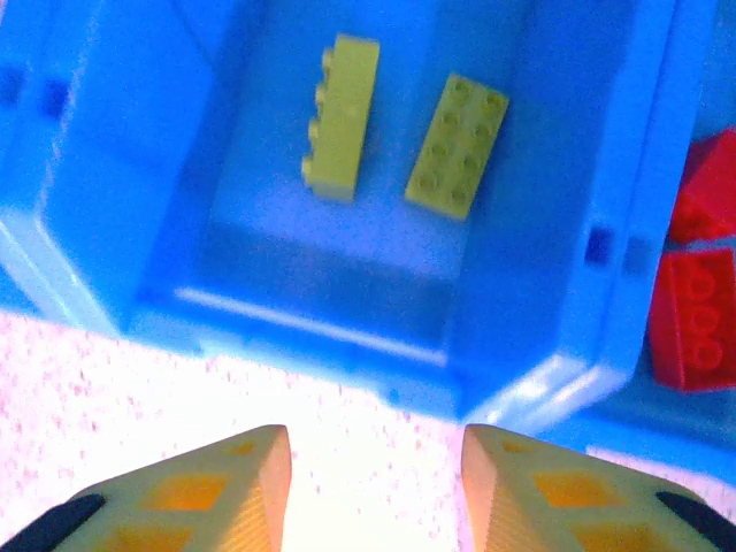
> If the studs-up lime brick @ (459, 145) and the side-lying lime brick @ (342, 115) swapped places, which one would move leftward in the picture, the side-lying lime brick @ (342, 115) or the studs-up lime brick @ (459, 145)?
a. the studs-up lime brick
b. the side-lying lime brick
a. the studs-up lime brick
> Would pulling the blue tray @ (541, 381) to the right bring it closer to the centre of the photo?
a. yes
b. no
b. no
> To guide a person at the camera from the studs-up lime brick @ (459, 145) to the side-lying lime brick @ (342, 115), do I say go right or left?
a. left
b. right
a. left
